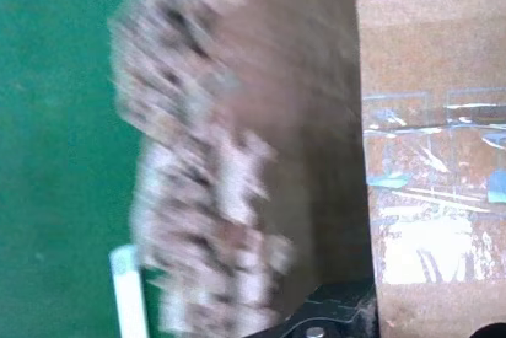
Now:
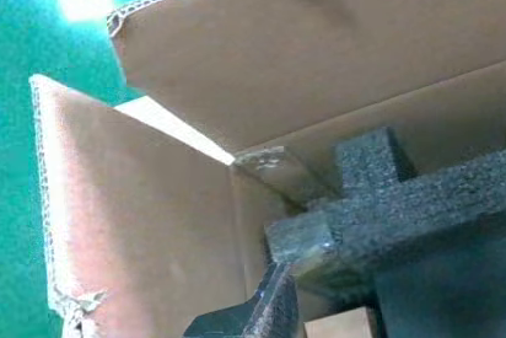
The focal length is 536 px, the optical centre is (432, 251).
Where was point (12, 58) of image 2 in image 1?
out of view
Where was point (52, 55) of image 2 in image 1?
out of view
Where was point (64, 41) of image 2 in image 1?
out of view
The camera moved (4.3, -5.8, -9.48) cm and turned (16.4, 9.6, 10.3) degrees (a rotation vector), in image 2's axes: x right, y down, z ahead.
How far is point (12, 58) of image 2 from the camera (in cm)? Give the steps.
Same point in image 1: out of view, so can't triangulate
Depth by eye ≈ 43.2 cm
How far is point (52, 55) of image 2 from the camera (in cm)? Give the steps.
Same point in image 1: out of view, so can't triangulate
Depth by eye ≈ 42.8 cm
